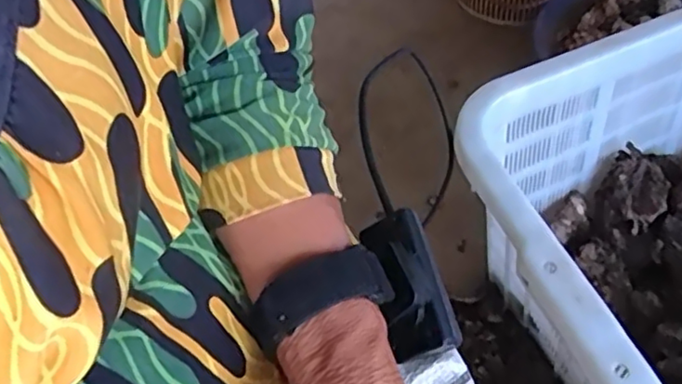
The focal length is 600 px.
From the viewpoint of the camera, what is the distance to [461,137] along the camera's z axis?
0.51 m

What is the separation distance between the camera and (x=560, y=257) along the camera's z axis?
1.452 ft

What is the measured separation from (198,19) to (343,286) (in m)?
0.13

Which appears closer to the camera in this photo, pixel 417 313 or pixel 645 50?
pixel 417 313

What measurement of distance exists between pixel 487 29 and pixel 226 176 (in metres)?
0.82

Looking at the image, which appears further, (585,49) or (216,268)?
(585,49)

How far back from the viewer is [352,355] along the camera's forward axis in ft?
0.81

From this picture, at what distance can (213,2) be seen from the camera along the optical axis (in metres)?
0.26

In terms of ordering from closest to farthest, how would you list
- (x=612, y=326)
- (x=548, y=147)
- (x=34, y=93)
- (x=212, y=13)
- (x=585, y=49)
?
(x=34, y=93)
(x=212, y=13)
(x=612, y=326)
(x=585, y=49)
(x=548, y=147)

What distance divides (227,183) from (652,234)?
1.761 ft

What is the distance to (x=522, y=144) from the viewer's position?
1.968 feet

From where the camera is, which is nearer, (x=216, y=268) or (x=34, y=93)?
(x=34, y=93)

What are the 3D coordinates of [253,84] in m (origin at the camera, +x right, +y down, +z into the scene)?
(-0.042, -0.053, 0.290)

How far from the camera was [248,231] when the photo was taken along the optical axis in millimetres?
276

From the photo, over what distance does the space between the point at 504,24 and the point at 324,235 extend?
815 millimetres

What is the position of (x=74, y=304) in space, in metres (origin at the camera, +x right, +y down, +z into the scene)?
(-0.072, 0.030, 0.171)

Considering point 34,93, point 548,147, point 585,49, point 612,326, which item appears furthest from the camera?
point 548,147

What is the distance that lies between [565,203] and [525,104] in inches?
7.21

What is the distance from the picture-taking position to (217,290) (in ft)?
0.88

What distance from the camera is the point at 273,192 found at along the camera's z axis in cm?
27.6

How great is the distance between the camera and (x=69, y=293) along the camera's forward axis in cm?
17.1

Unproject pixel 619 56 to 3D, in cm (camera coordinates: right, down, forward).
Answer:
(27.0, -13.2, 55.4)

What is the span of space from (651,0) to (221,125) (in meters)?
0.84
